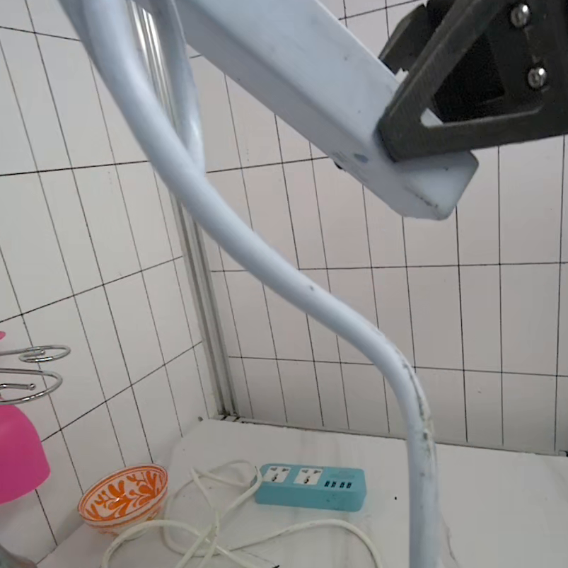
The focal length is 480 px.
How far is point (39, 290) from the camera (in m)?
0.609
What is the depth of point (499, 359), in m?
0.726
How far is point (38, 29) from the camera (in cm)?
59.4
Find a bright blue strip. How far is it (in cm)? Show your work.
Position in the image: (310, 486)
Edge pixels: (260, 483), (366, 491)
Size in the image = sqrt((366 - 260)^2 + (491 - 483)^2) = 106 px
True size: about 14.4 cm
Depth = focal length * true size / size in the image = 480 * 14.4 / 106 = 65.2 cm
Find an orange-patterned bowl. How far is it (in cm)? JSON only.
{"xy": [124, 499], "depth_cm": 64.9}
